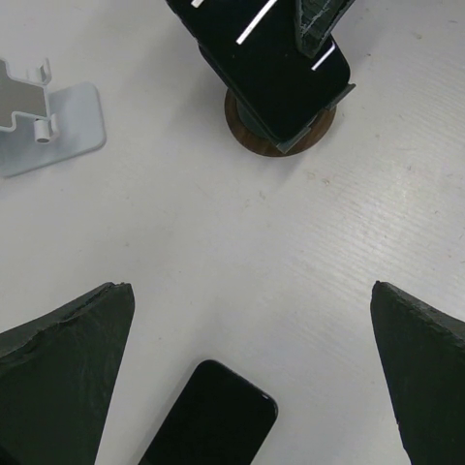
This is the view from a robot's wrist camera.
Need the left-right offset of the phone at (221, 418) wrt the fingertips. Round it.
I need to move sideways to line up with the phone at (221, 418), and the move is 2 cm to the left.
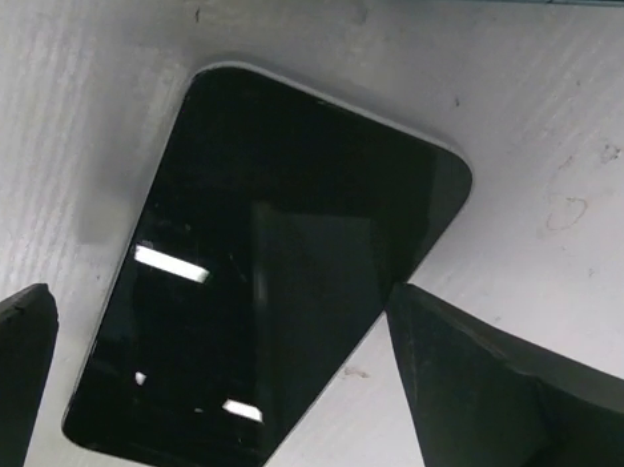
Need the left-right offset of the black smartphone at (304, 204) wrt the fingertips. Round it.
I need to move sideways to line up with the black smartphone at (304, 204), and the move is 2 cm to the right.
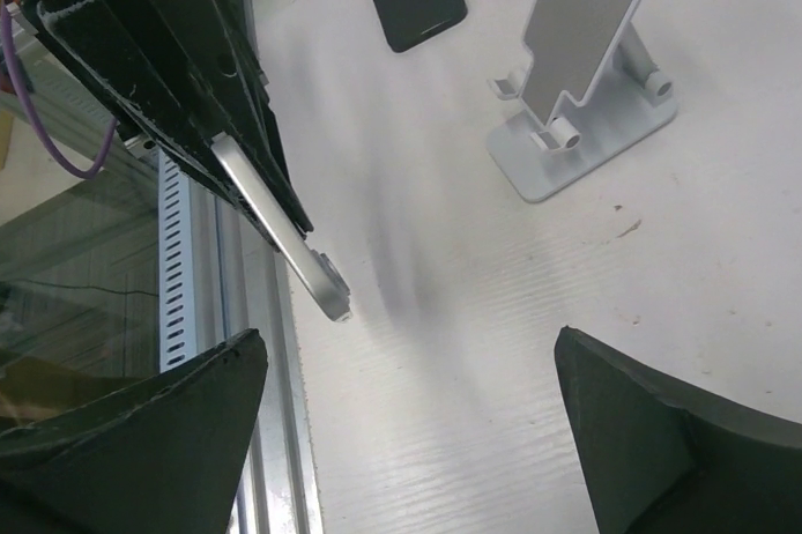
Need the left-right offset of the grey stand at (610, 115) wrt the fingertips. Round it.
I need to move sideways to line up with the grey stand at (610, 115), and the move is 13 cm to the right.
